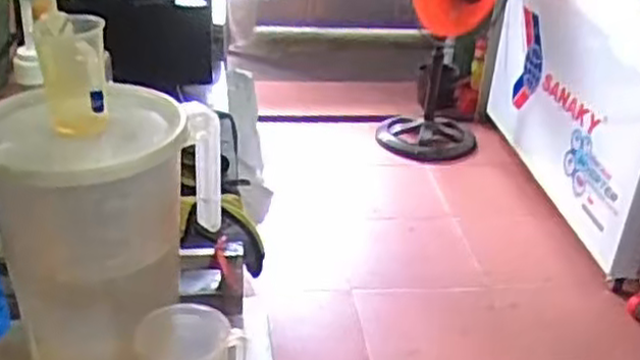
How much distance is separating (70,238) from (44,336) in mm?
112

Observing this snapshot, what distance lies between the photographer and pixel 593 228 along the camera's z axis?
8.196 ft

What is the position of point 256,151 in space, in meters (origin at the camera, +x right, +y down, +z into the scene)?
(-0.179, -0.078, 2.121)

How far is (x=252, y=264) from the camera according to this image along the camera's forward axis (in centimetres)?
91.9

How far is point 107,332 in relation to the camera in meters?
0.66

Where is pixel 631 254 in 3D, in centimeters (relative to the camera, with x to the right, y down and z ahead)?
(87.6, 21.4, 220.0)

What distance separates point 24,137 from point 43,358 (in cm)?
20.6

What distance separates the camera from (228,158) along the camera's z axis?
1.17m

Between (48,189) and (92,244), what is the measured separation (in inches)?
2.52

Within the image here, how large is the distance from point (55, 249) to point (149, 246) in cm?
7.5

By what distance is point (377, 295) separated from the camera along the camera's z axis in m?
2.03

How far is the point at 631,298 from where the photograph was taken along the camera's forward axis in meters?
2.29

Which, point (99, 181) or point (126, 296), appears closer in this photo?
point (99, 181)

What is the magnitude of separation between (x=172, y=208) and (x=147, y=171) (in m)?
0.04

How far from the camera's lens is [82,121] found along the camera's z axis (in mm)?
602

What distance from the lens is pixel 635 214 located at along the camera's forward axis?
2.11 meters

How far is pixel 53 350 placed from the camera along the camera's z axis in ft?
2.15

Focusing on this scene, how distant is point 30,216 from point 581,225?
228.1 cm

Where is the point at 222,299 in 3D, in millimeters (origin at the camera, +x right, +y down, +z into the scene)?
(-108, 132, 826)

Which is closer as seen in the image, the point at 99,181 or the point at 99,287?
the point at 99,181
